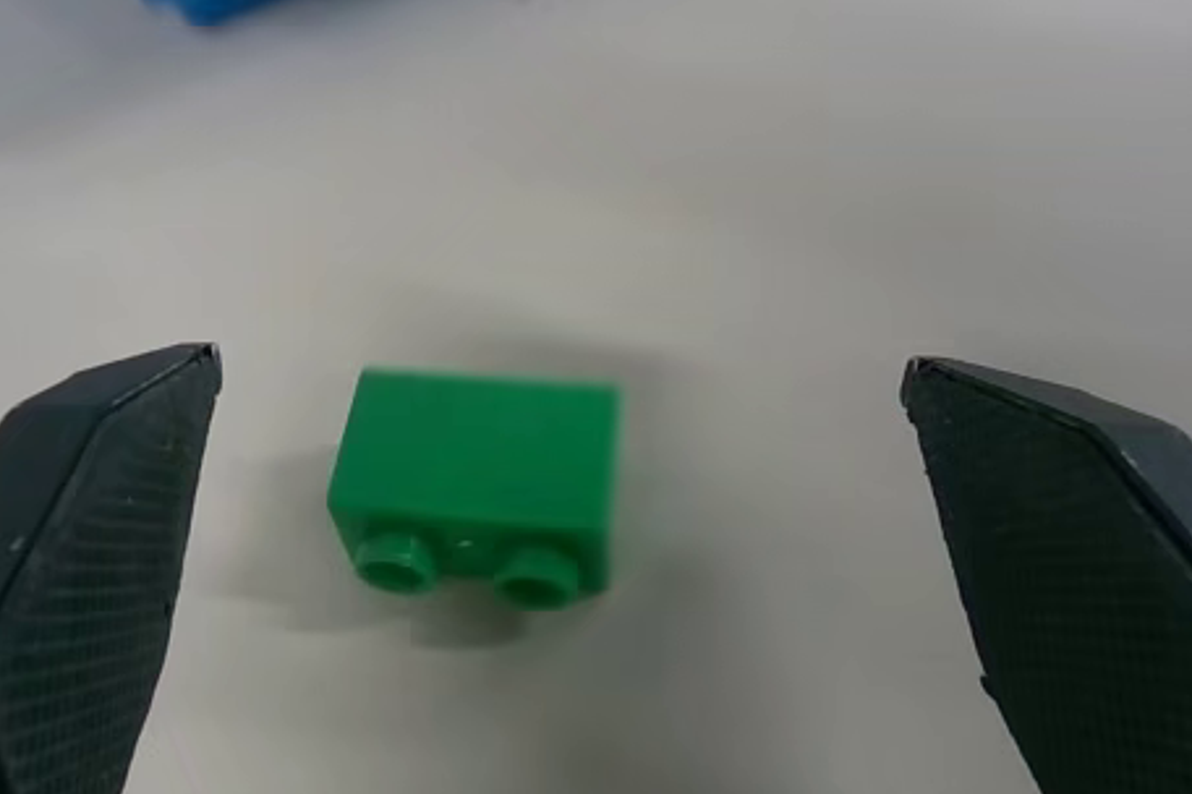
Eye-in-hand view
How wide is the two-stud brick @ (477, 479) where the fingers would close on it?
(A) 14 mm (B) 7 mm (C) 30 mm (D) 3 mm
(C) 30 mm
